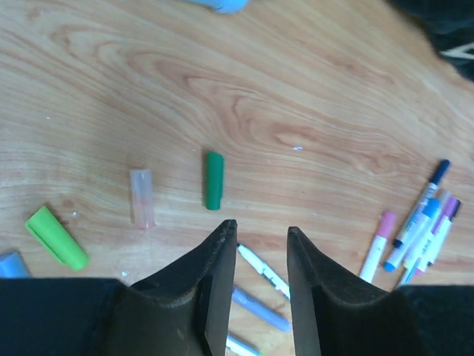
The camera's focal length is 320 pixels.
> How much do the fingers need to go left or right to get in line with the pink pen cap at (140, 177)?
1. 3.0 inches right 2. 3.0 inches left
2
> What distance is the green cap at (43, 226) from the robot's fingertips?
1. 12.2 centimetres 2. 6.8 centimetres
1
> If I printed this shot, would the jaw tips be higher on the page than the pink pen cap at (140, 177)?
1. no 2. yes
1
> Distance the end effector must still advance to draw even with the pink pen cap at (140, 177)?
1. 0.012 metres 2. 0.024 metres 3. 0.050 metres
3
